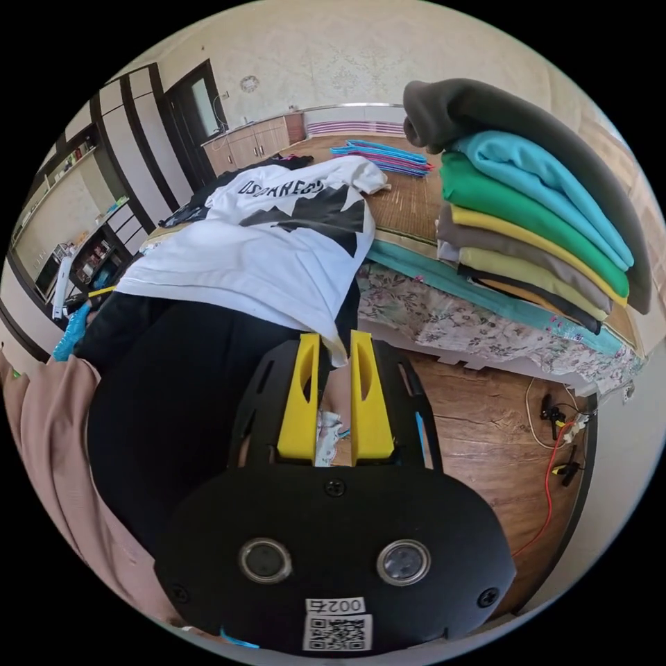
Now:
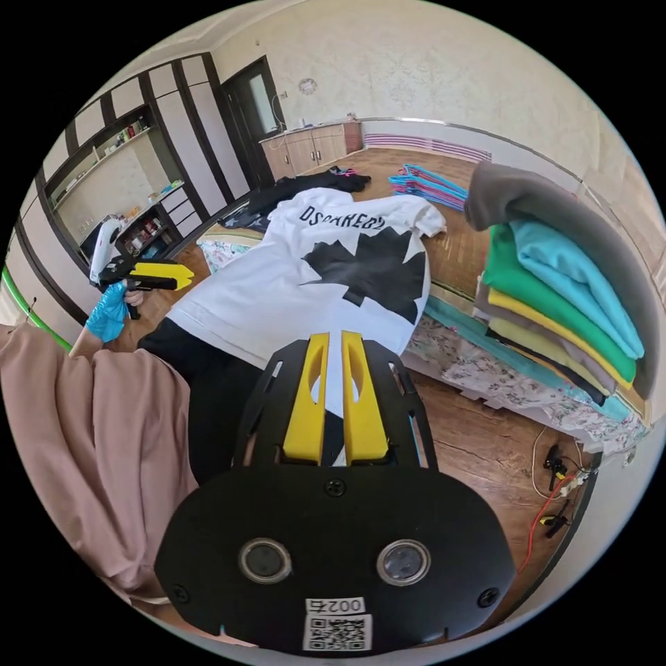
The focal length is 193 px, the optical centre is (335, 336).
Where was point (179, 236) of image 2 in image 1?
[128, 255]
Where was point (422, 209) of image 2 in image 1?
[359, 166]
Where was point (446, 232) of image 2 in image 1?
[391, 189]
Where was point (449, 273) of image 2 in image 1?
[404, 223]
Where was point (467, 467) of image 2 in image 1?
[462, 434]
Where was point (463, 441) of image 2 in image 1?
[451, 409]
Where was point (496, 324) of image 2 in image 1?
[467, 255]
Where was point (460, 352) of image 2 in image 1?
[432, 307]
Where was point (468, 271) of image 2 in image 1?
[424, 219]
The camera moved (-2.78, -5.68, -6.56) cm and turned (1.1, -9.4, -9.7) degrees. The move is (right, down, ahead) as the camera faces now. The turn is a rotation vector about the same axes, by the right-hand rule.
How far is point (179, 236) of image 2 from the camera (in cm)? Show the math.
In image 1: (128, 255)
Lens distortion: too large to triangulate
Estimated depth ≈ 209.6 cm
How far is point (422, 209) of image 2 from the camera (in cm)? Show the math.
In image 1: (359, 166)
Lens distortion: too large to triangulate
Estimated depth ≈ 41.1 cm
